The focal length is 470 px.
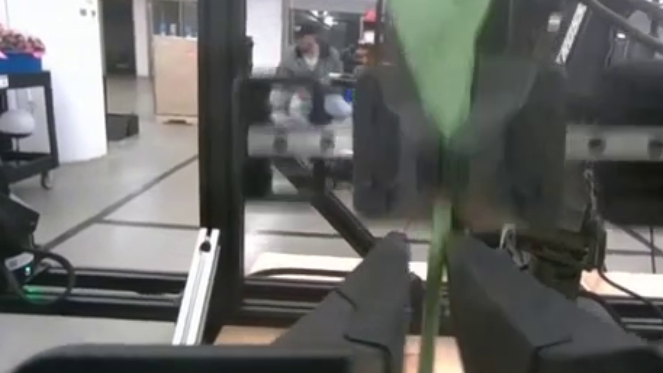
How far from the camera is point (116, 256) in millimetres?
2495

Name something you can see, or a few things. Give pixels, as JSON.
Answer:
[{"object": "stem", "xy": [433, 285]}]

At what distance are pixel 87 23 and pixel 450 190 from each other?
14.266ft

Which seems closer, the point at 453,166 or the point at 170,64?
the point at 453,166

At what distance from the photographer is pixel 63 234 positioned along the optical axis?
270.8cm

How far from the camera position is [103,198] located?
10.752 ft

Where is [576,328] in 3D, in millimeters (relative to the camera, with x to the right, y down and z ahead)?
(32, 19, 60)

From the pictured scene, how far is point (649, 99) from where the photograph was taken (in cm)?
16.3

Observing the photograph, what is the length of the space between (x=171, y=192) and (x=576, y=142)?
347.8 cm

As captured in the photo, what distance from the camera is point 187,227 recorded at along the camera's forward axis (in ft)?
9.483

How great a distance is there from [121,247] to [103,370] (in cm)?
278.1

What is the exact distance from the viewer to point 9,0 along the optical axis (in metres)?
3.356

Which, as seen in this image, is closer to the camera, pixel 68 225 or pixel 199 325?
pixel 199 325

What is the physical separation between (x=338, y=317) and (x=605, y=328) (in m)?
0.036

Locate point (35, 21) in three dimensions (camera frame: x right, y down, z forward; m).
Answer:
(-2.074, -1.170, 3.478)

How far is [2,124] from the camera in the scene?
327.6 cm

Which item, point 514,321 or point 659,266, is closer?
point 514,321

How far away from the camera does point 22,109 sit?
3.357 m
